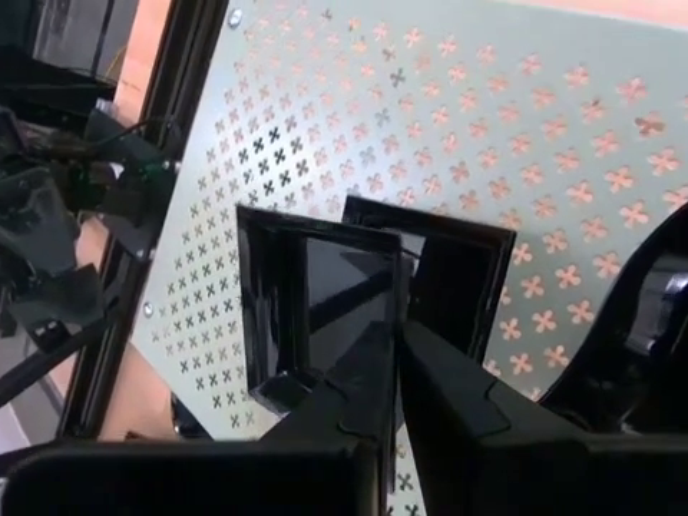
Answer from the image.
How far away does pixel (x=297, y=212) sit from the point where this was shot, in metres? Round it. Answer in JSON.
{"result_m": 0.21}
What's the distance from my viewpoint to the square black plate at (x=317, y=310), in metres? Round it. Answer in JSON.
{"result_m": 0.13}
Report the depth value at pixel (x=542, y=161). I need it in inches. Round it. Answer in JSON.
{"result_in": 6}
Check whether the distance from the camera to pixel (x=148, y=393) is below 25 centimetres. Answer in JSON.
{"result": false}
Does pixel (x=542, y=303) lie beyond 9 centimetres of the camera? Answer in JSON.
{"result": true}
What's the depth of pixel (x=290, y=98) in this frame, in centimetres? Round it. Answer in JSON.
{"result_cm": 21}
